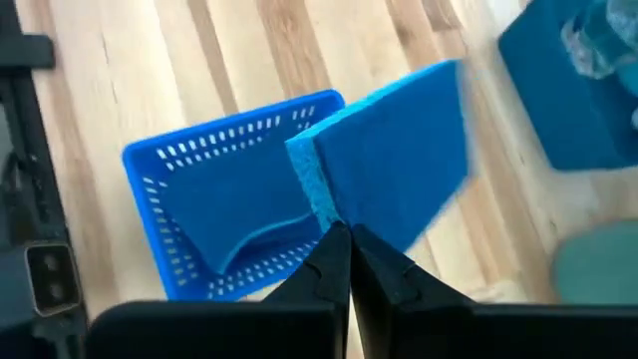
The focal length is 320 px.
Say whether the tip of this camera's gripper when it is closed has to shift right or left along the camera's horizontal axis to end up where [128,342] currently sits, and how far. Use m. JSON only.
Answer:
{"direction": "left", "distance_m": 0.031}

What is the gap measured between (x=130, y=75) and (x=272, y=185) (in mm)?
154

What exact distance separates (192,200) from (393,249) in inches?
6.49

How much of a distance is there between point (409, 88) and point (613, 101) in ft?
1.358

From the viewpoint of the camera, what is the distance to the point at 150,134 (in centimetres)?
25.6

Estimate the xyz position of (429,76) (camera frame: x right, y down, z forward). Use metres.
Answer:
(0.046, -0.044, 0.136)

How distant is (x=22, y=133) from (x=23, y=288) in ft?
0.403

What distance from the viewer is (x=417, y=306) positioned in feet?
0.188

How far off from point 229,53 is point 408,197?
0.745 feet

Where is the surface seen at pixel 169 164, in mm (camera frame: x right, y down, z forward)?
(-103, -11, 223)

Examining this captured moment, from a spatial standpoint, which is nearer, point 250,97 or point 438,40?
point 250,97

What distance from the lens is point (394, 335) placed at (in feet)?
0.198

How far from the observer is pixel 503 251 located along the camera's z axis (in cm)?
31.7

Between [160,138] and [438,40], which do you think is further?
[438,40]

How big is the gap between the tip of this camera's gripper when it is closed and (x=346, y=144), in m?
0.031

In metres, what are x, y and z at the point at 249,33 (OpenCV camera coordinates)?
(-0.063, -0.133, 0.293)

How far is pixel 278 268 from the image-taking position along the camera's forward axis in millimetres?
213

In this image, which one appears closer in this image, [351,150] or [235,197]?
[351,150]

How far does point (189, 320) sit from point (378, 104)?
0.102 m

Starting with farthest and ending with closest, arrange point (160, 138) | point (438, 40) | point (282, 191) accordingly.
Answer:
point (438, 40), point (282, 191), point (160, 138)

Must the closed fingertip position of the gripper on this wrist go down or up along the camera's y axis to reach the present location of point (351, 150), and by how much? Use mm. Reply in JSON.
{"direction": "up", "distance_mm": 29}

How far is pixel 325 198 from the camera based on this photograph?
0.108 metres

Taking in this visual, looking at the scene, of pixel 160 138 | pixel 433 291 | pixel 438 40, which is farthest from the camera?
pixel 438 40

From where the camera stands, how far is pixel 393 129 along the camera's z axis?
12.4 centimetres

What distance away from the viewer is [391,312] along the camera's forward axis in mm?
61

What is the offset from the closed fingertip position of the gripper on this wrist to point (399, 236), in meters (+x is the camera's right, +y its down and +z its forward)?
(0.020, 0.003, 0.017)

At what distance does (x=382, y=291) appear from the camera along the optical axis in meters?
0.066
